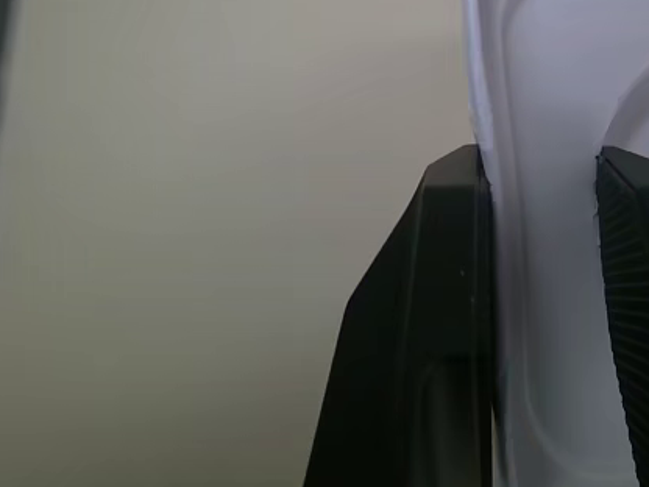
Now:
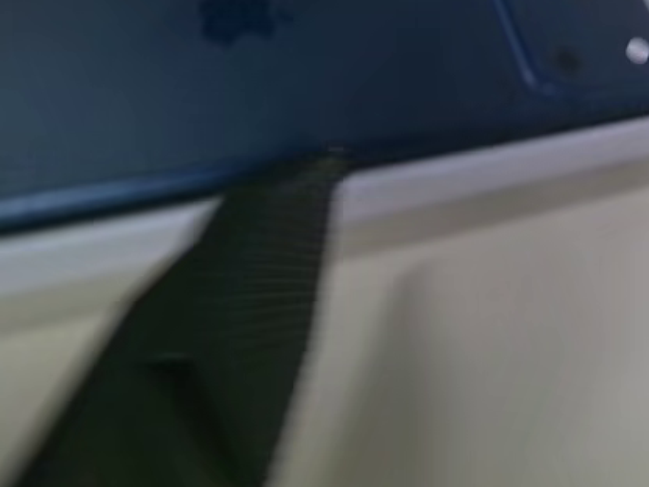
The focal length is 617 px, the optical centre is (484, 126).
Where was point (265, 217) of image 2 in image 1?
on the gripper
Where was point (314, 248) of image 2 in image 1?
on the gripper
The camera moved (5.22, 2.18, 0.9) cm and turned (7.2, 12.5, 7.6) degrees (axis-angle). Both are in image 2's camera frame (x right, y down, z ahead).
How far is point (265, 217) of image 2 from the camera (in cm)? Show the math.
Same point in image 1: it moves with the camera, so can't triangulate
Depth ≈ 7.2 cm
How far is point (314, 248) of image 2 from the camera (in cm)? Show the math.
Same point in image 1: it moves with the camera, so can't triangulate
Depth ≈ 8.6 cm
